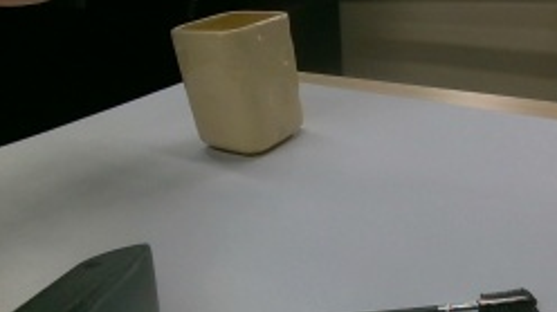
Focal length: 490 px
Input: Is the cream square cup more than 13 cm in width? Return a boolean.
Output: false
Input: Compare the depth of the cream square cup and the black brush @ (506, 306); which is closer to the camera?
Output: black brush
